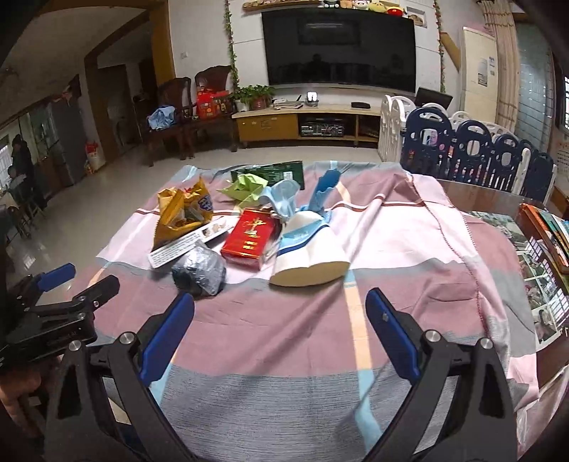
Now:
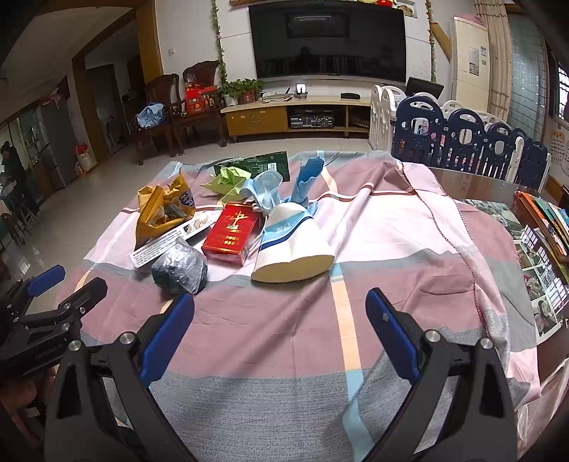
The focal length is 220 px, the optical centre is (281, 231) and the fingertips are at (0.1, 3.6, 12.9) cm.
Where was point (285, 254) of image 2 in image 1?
[304, 260]
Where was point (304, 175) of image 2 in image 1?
[322, 186]
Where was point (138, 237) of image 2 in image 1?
[156, 238]
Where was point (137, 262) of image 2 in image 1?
[155, 263]
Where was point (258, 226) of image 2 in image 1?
[275, 232]
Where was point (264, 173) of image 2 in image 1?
[282, 182]
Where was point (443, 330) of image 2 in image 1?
[447, 334]
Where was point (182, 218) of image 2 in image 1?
[201, 221]
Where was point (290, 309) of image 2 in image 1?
[306, 311]
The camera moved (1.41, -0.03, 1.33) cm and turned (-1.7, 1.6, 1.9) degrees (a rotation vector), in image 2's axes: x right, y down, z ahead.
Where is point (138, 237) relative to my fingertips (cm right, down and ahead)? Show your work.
Same point in image 1: (156, 238)
Lens distortion: too large to triangulate
Estimated depth ≈ 25.2 cm
Right of the camera ≈ -19.5 cm
Down from the camera ≈ 0.9 cm
From the fingertips = (right, down, depth) - fingertips = (-19.5, 0.9, 25.2) - (0.1, 3.6, 12.9) = (-19.6, -2.7, 12.3) cm
If I closed now, would that point be between the fingertips? no
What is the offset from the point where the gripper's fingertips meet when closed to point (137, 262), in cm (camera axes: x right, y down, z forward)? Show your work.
Same point in image 1: (155, 263)
Lens distortion: too large to triangulate
Estimated depth ≈ 24.4 cm
Right of the camera ≈ -19.2 cm
Down from the camera ≈ 4.2 cm
From the fingertips = (right, down, depth) - fingertips = (-19.2, 4.2, 24.4) - (0.1, 3.6, 12.9) = (-19.3, 0.6, 11.5) cm
If I closed now, would that point be between the fingertips? no
